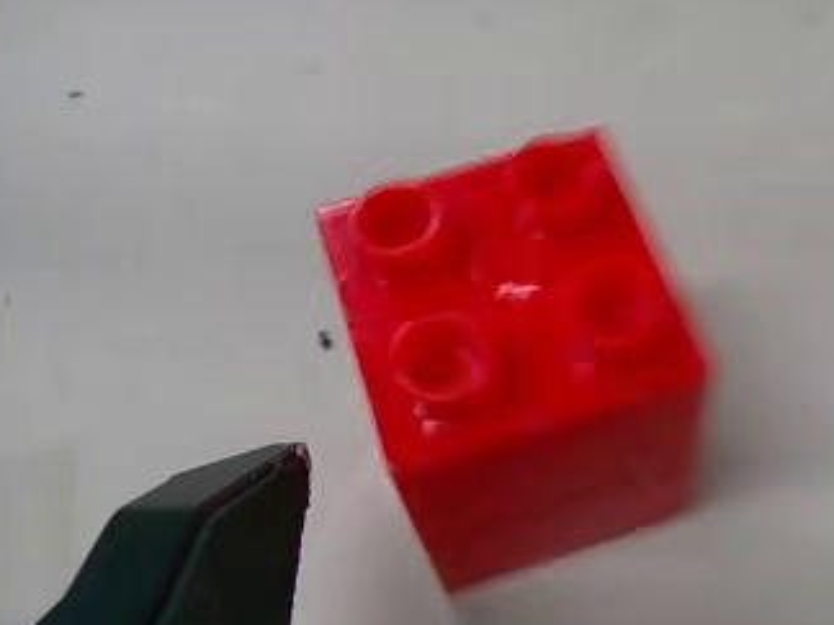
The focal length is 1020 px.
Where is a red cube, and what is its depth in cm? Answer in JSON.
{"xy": [510, 353], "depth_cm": 9.4}
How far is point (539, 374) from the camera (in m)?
0.094
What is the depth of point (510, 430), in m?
0.092
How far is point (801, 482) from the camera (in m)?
0.118
